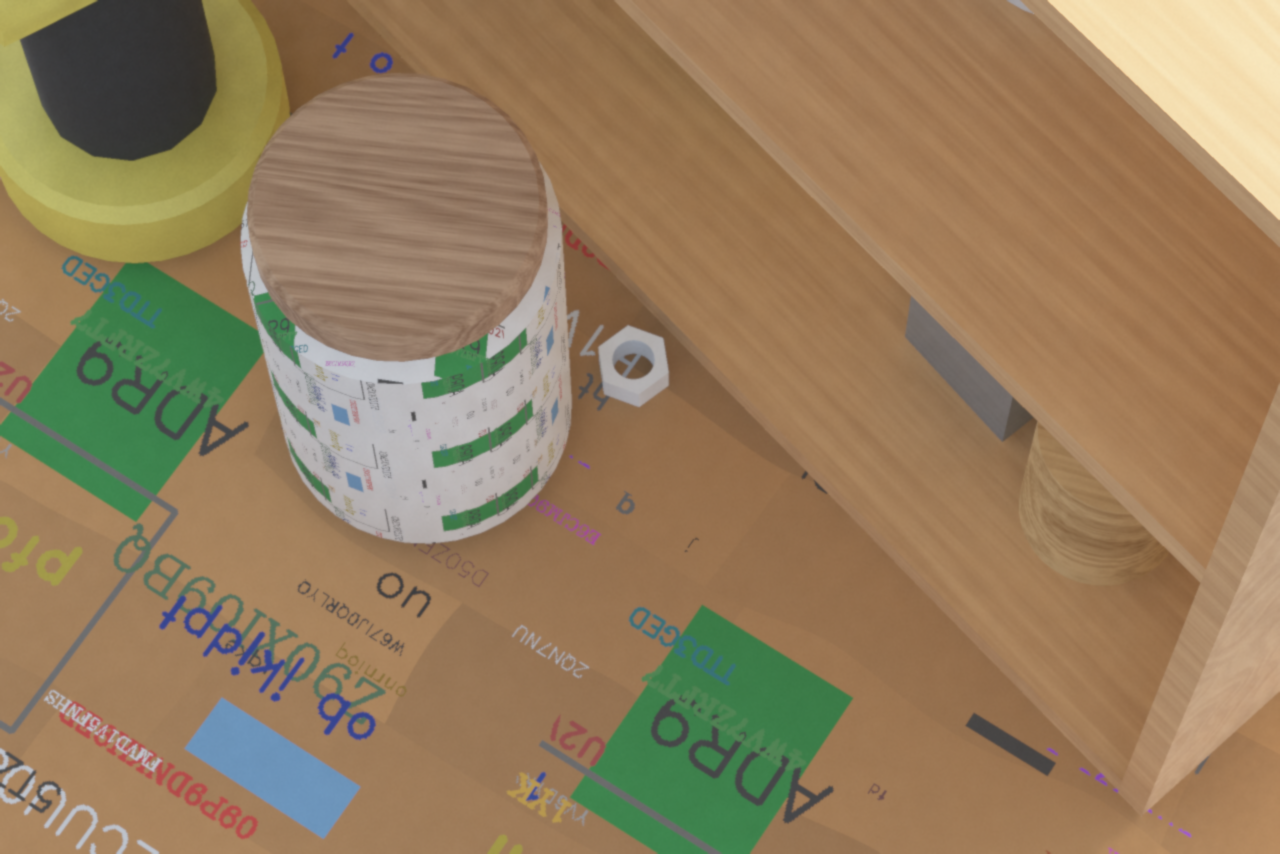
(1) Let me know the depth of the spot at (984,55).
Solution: 95.7 cm
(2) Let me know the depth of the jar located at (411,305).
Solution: 97.5 cm
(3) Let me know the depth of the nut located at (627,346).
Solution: 112.3 cm
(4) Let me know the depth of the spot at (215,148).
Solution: 111.6 cm
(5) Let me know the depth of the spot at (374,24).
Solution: 116.6 cm
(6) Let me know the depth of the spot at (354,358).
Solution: 98.7 cm
